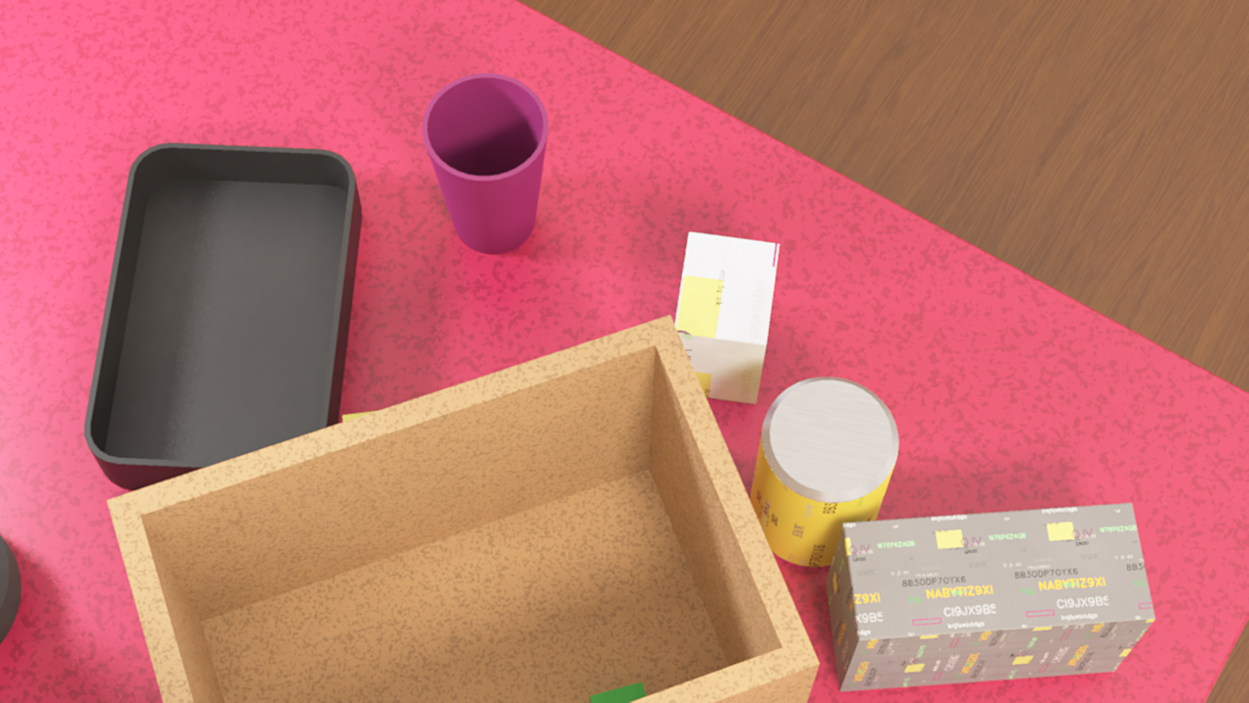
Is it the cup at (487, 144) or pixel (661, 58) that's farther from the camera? Pixel (661, 58)
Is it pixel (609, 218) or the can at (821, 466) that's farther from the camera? Pixel (609, 218)
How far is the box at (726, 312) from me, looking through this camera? Approximately 1.14 metres
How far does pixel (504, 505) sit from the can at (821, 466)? Approximately 0.19 metres
